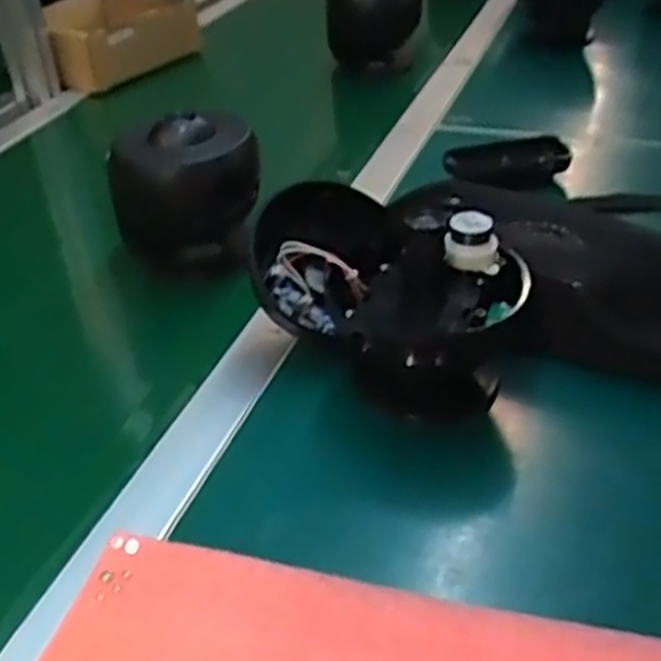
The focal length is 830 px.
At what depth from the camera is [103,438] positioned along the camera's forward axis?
4.976ft

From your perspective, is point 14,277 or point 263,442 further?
point 14,277

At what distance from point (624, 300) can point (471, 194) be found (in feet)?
0.42

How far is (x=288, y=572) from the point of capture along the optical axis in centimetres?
39.0

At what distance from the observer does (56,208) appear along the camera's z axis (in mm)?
1105

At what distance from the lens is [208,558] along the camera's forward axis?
0.40 metres

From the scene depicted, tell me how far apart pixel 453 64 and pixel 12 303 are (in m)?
0.88

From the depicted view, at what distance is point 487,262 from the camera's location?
48.2cm

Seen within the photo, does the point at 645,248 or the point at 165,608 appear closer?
the point at 165,608

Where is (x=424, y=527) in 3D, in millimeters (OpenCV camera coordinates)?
(48, 101, 429)

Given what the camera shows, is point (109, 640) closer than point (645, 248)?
Yes

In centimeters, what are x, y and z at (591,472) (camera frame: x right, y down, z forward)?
(14.3, 7.8, 45.8)

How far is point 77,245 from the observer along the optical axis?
1.13 meters

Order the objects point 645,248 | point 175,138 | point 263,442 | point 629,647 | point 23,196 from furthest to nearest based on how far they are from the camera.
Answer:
point 23,196 > point 175,138 > point 645,248 > point 263,442 > point 629,647

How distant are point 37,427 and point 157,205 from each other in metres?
1.02

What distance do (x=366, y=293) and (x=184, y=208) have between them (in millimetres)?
195

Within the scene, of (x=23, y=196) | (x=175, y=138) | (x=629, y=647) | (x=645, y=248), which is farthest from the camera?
(x=23, y=196)

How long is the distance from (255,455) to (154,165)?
24.9 cm

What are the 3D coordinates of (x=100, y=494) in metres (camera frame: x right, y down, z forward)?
(-0.427, 0.304, 1.527)

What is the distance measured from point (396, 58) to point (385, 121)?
0.298 ft

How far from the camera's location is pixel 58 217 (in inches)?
43.69

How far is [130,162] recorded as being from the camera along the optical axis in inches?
23.64

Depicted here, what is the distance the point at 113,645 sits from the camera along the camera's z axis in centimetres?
36.3
